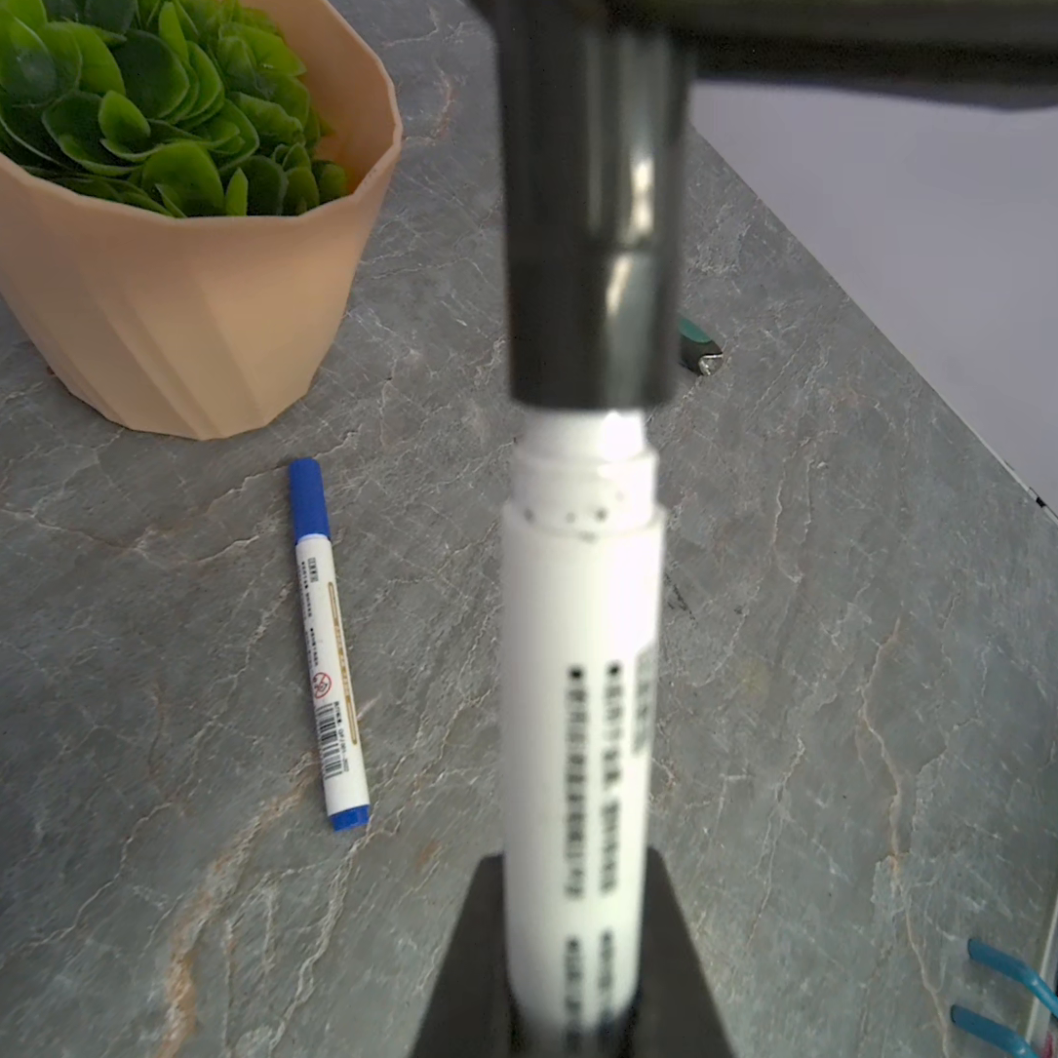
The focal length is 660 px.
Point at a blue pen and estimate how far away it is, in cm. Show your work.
Location: (331, 689)
Edge pixels: (299, 459), (351, 827)
Size in pixels = sqrt((351 - 299)**2 + (827 - 459)**2) = 372 px
Physical size ~ 13.7 cm
Depth = focal length * physical size / size in pixels = 660 * 13.7 / 372 = 24.3 cm
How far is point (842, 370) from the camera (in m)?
0.498
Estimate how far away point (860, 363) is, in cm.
51.4
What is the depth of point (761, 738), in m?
0.322
